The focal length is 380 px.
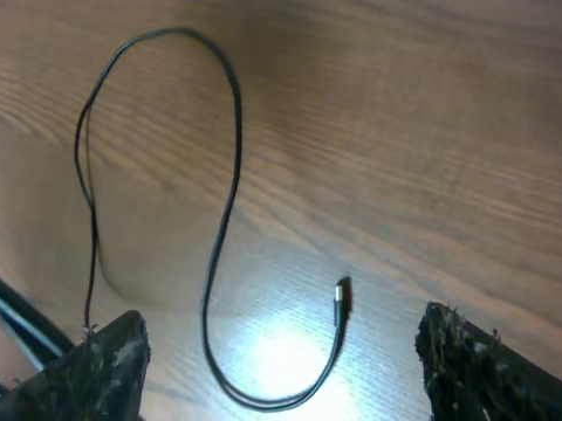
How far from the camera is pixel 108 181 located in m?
0.42

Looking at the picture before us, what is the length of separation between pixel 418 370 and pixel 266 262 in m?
0.15

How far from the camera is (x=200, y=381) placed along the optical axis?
0.37 m

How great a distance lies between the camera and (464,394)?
0.08 m

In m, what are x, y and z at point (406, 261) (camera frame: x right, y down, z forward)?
(0.099, 0.040, 0.301)

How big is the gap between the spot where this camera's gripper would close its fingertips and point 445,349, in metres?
0.04

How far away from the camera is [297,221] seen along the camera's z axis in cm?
33.6

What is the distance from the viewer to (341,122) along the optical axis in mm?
323

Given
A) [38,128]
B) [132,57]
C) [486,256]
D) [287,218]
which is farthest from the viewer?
[38,128]

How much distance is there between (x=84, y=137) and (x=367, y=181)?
0.33m

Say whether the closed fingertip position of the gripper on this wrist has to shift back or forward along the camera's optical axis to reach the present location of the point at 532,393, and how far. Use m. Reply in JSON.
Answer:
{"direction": "back", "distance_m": 0.037}

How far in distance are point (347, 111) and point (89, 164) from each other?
30.1 centimetres

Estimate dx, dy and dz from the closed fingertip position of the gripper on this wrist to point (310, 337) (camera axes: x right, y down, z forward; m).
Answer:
(0.028, 0.075, 0.234)

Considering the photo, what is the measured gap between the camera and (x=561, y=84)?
0.866 feet

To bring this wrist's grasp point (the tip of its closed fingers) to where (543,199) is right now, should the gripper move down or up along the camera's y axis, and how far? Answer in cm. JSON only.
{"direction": "up", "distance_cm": 4.2}

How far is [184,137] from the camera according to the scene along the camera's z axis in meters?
0.38

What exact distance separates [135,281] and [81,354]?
35.7cm

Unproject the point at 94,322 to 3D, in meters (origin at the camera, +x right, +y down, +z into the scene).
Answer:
(-0.213, 0.127, 0.427)

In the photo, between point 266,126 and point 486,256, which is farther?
point 266,126

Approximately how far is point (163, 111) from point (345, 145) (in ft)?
0.65

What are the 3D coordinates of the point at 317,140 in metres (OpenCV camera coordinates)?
(0.032, -0.060, 0.330)

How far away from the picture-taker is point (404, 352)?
0.984ft

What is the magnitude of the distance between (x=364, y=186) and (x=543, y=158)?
126 mm

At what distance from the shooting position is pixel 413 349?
29.7 cm

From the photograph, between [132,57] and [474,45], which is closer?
[474,45]

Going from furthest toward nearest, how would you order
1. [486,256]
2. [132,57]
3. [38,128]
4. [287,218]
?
[38,128] → [132,57] → [287,218] → [486,256]

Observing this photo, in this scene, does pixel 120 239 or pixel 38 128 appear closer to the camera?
pixel 120 239
